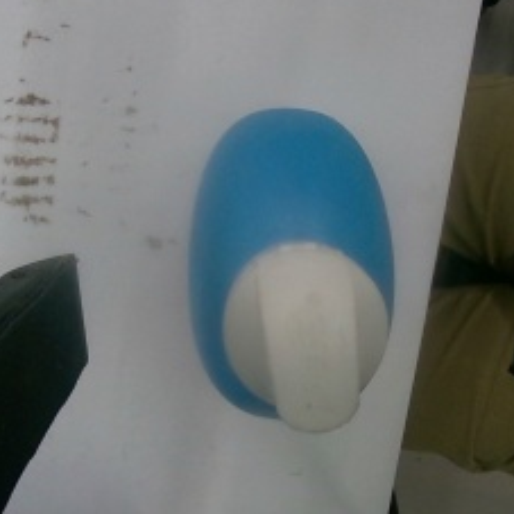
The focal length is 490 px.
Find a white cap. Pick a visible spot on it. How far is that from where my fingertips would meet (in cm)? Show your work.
Where the fingertips would meet: at (291, 275), depth ≈ 11.4 cm
White cap: at (306, 315), depth ≈ 8.9 cm
Forward = object depth − fingertip depth = 8.9 − 11.4 = -2.5 cm
Right of the fingertips ≈ 0.1 cm
Down from the fingertips ≈ 0.6 cm
Distance = √(forward² + right² + down²) = √((-2.5)² + 0.1² + 0.6²) = 2.6 cm
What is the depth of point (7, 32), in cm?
26.7
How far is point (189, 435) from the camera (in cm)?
29.6
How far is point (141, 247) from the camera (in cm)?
28.2
